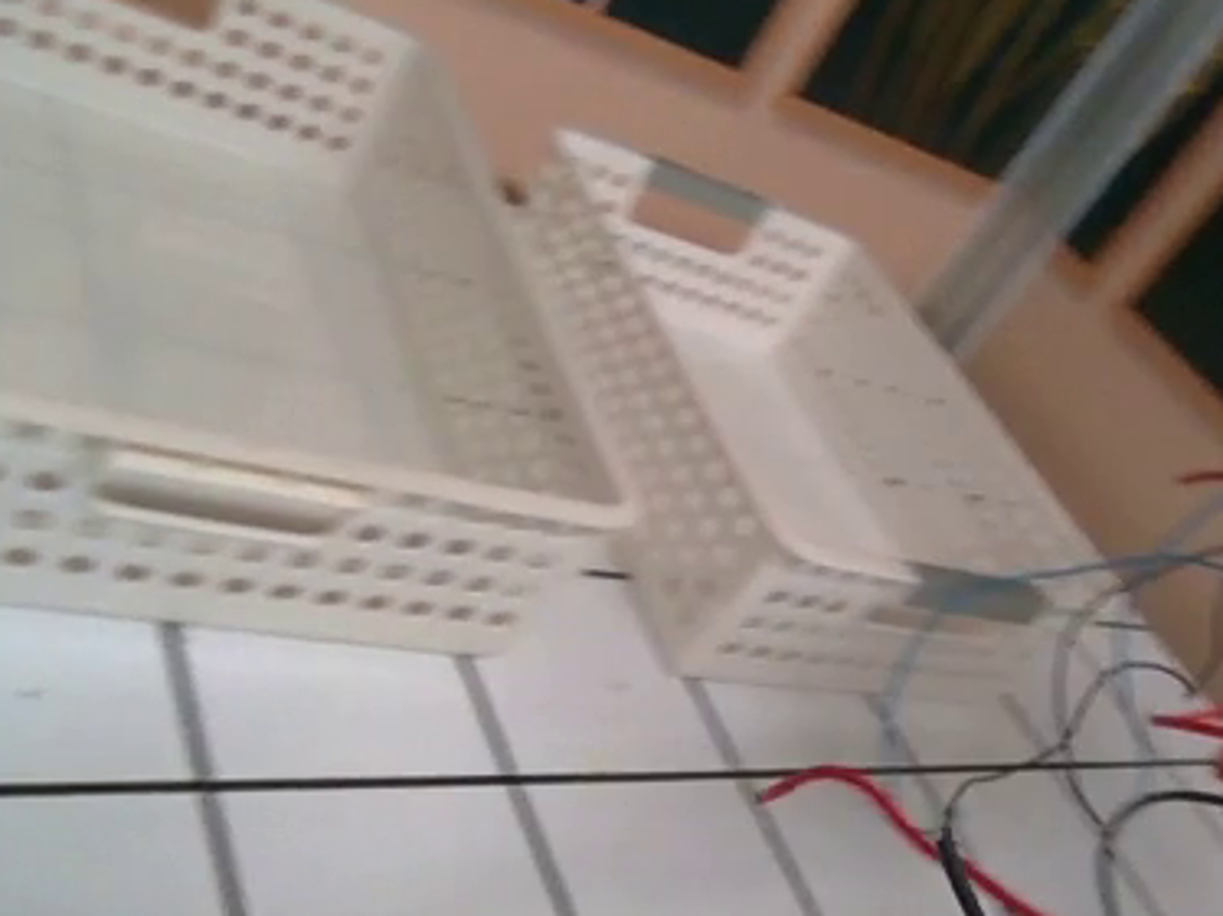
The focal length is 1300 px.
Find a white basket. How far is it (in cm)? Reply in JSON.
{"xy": [828, 479], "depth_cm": 68.7}
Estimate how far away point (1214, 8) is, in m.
0.825
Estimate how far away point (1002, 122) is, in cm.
86.5
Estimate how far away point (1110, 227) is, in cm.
88.9
